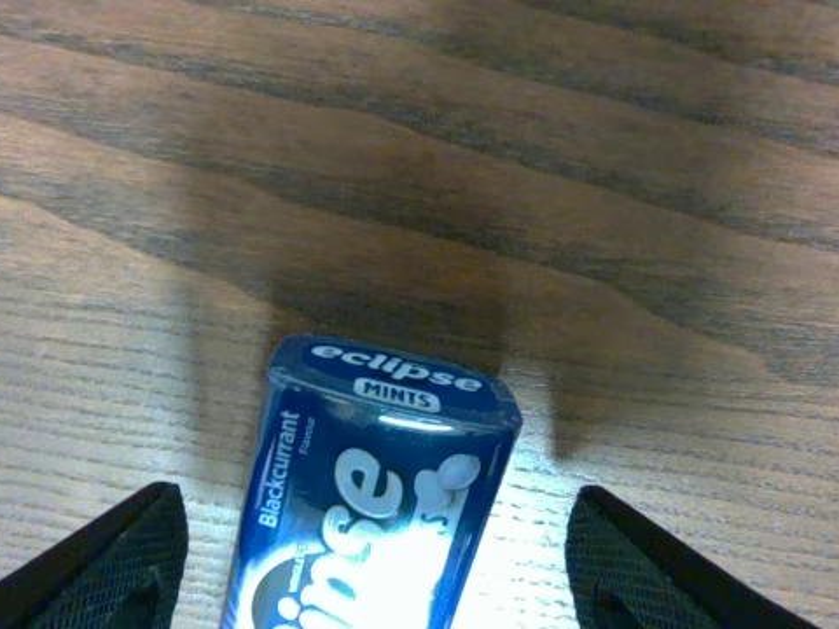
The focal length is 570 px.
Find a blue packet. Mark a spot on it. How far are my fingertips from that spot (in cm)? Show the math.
Where the fingertips would meet: pixel (365, 515), depth ≈ 9.5 cm
Blue packet: pixel (388, 434), depth ≈ 8.2 cm
Ahead = object depth − fingertip depth = 8.2 − 9.5 = -1.3 cm
Right of the fingertips ≈ 0.4 cm
Down from the fingertips ≈ -1.6 cm
Total distance = √(ahead² + right² + down²) = √((-1.3)² + 0.4² + (-1.6)²) = 2.1 cm
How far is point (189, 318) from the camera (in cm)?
10.5
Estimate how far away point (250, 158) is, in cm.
9.7
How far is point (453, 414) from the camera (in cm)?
8.3
